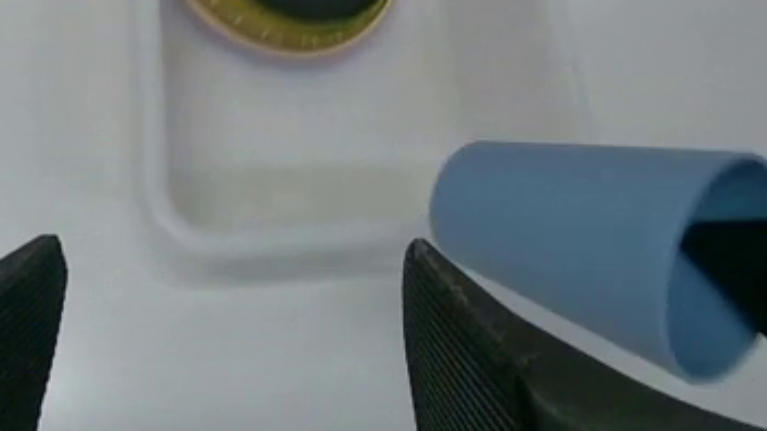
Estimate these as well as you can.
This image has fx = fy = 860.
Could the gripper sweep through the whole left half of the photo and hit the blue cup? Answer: no
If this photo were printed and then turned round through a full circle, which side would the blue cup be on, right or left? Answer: right
